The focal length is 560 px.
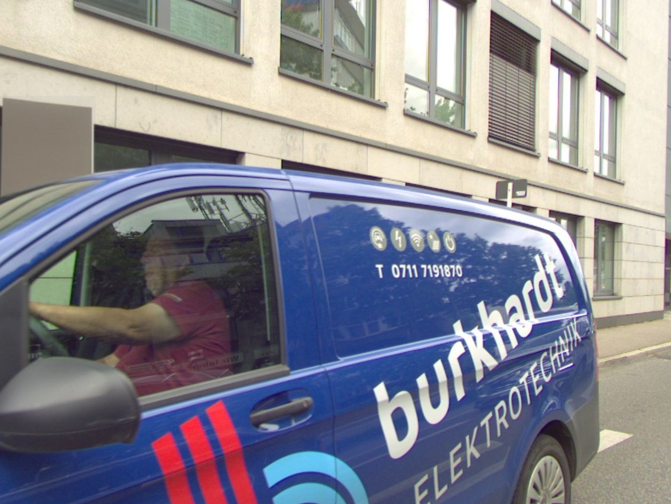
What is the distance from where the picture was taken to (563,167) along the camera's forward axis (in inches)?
542

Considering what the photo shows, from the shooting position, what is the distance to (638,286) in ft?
57.5

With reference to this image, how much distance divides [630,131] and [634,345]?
7.48m

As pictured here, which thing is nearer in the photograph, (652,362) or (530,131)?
(652,362)

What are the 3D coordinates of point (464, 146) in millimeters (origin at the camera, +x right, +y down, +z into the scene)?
(2281, -1833, 10612)

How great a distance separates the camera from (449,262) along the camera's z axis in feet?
8.26

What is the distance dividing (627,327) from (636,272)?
2722mm

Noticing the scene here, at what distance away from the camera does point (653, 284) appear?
1852cm

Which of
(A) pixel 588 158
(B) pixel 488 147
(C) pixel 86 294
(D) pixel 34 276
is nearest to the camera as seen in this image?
(D) pixel 34 276

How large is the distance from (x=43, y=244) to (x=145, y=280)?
0.28m

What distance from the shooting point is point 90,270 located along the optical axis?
126 centimetres

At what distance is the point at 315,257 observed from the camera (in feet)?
6.56

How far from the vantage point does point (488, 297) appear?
2.73 m

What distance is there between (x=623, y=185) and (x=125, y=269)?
17.3 metres

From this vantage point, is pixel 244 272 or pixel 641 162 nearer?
pixel 244 272

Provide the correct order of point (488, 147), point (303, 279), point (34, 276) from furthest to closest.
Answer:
1. point (488, 147)
2. point (303, 279)
3. point (34, 276)

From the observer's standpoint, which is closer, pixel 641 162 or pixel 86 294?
pixel 86 294

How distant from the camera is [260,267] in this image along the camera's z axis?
216 centimetres

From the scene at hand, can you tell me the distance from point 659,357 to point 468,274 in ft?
33.2

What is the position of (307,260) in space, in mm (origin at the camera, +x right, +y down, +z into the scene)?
(-102, 29, 1931)

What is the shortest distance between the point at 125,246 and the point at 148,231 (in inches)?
7.6

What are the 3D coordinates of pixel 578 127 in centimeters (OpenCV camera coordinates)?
(605, -301, 1514)

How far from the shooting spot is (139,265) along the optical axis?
4.93 feet
